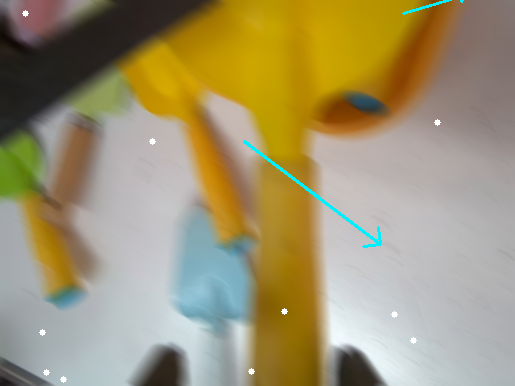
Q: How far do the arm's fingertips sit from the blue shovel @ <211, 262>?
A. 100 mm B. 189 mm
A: B. 189 mm
